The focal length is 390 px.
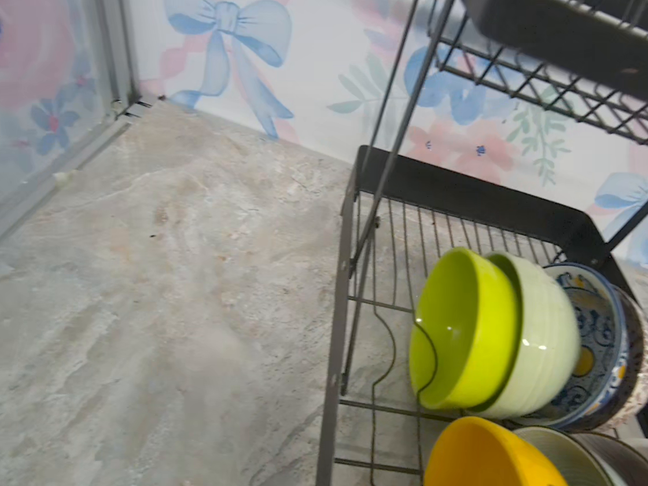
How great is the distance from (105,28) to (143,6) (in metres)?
0.046

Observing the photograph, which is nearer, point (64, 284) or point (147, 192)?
point (64, 284)

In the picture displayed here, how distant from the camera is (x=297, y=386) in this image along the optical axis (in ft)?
0.918

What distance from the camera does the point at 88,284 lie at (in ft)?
1.011

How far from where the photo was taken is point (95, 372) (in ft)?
0.863

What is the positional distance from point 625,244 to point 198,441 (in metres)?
0.587

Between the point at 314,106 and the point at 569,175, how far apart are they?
1.084ft

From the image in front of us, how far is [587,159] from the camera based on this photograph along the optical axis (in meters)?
0.459

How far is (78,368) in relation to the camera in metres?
0.263

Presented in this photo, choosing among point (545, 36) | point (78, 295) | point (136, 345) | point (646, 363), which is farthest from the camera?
point (78, 295)

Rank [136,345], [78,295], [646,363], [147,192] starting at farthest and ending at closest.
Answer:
[147,192]
[78,295]
[136,345]
[646,363]

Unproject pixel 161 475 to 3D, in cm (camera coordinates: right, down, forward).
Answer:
(-9.5, 12.9, 22.7)

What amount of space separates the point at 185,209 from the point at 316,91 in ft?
0.689

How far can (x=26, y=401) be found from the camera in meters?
0.246

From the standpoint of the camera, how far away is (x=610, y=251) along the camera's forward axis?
0.366 m

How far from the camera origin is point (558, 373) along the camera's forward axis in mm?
217

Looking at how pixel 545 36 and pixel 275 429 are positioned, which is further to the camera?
pixel 275 429

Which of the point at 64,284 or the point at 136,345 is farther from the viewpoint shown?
the point at 64,284

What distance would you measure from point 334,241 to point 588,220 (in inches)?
11.13

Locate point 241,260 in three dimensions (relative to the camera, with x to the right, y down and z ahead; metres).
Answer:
(-0.071, 0.016, 0.352)

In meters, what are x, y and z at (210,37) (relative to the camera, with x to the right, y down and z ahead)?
(-0.123, -0.212, 0.475)

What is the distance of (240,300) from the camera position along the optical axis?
32.3 centimetres

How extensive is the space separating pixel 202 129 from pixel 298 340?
28.1 centimetres
